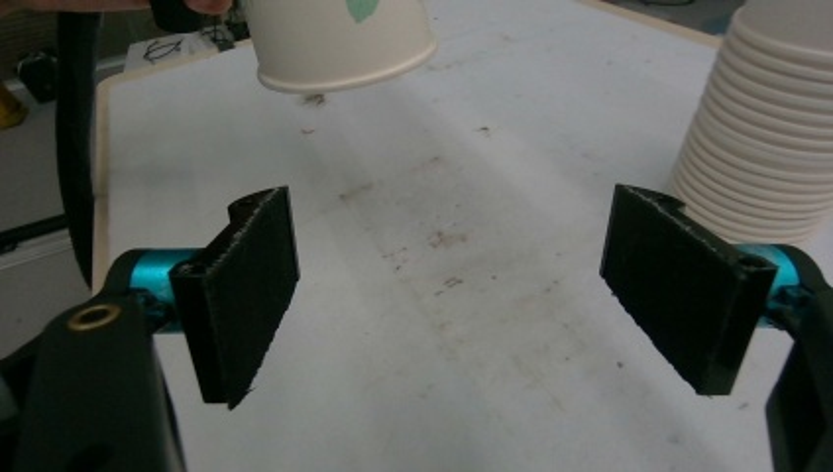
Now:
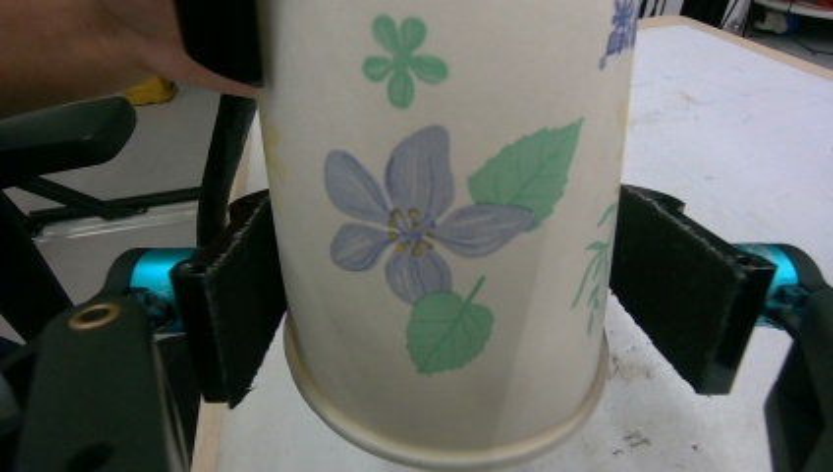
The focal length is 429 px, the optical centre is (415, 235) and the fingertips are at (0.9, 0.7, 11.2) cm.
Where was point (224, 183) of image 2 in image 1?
[86, 180]
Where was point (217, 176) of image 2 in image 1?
[74, 170]
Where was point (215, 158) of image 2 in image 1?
[64, 131]
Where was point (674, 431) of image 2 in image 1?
[480, 271]
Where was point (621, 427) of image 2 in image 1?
[442, 276]
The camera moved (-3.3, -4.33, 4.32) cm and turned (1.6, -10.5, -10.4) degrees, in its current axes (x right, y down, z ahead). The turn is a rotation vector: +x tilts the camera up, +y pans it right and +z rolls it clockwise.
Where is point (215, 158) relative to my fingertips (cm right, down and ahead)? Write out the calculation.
In image 1: (64, 131)
Lens distortion: small
Without the rotation = (64, 131) rotated by (-1.6, 10.5, 10.4) degrees = (200, 107)
Shift in y = 107 - 158 = -51 px
Pixels from centre = 107 - 235 = -128 px
Depth = (focal length * move down - pixels from centre * move ahead) / shift = (429 * (-4.33) - (-128) * 4.32) / (-51) = (-1857.57 - (-552.96)) / (-51) = -1304.61 / (-51) = 25.6 cm
Right of the camera = (x - centre x) * depth / focal length = (215 - 415) * 25.6 / 429 = -11.9 cm
Down from the camera = (y - centre y) * depth / focal length = (158 - 235) * 25.6 / 429 = -4.6 cm
Offset = (right, down, depth) - fingertips = (-11.9, -4.6, 25.6) - (0.9, 0.7, 11.2) = (-12.8, -5.3, 14.4) cm
Between the fingers? no
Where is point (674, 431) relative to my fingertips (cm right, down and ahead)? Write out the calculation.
In image 1: (480, 271)
Lens distortion: small
Without the rotation = (480, 271) rotated by (-1.6, 10.5, 10.4) degrees = (554, 304)
Shift in y = 304 - 431 = -127 px
Pixels from centre = 304 - 235 = 69 px
Depth = (focal length * move down - pixels from centre * move ahead) / shift = (429 * (-4.33) - 69 * 4.32) / (-127) = (-1857.57 - 298.08) / (-127) = -2155.65 / (-127) = 17.0 cm
Right of the camera ~ 10.4 cm
Down from the camera ~ 7.9 cm
Offset = (right, down, depth) - fingertips = (10.4, 7.9, 17.0) - (0.9, 0.7, 11.2) = (9.5, 7.2, 5.8) cm
Between the fingers? no
